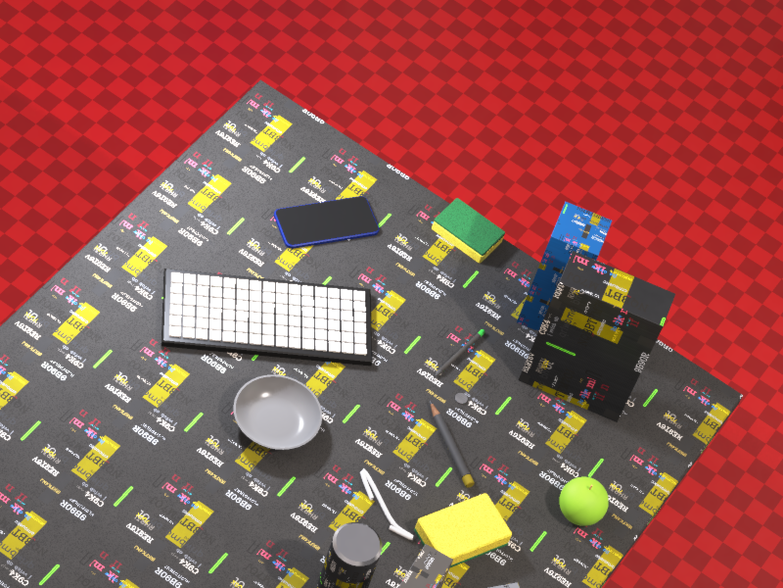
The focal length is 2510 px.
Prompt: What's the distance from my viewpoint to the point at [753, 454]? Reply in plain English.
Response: It's about 4.63m away.

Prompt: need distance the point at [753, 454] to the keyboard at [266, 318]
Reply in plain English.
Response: roughly 1.37m

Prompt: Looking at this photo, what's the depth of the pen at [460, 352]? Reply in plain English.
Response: Depth: 3.62m.

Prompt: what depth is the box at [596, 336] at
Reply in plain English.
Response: 3.49m from the camera.

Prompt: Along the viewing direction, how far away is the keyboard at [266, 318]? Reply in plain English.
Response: Around 3.58m.

